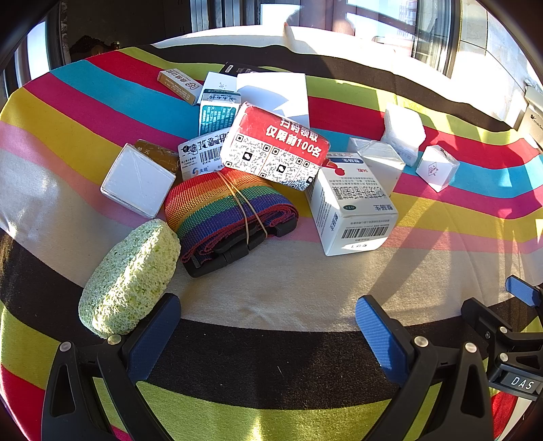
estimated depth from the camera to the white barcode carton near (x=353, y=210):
10.4 centimeters
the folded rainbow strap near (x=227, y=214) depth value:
11.1 centimeters
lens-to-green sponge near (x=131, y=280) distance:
7.4 centimeters
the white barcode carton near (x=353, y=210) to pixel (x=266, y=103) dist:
12.6 centimeters
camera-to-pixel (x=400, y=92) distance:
23.3 centimeters
